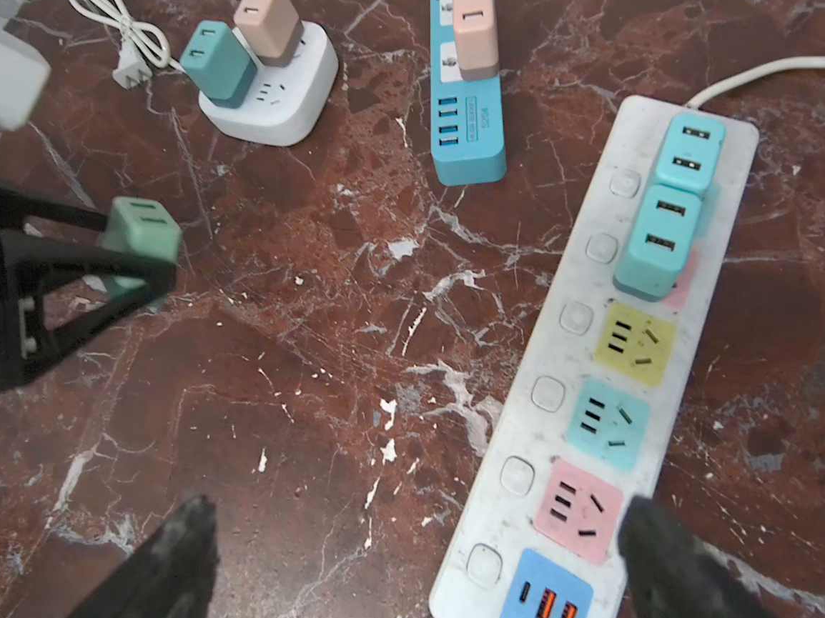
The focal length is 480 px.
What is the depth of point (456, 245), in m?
0.333
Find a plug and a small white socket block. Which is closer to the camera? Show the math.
Plug: at (475, 12), depth ≈ 30.5 cm
Small white socket block: at (275, 116), depth ≈ 37.2 cm
Comparison: 30.5 < 37.2
Answer: plug
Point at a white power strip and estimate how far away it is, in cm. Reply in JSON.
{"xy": [585, 426], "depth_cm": 24.9}
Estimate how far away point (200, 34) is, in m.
0.353
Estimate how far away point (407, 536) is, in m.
0.276
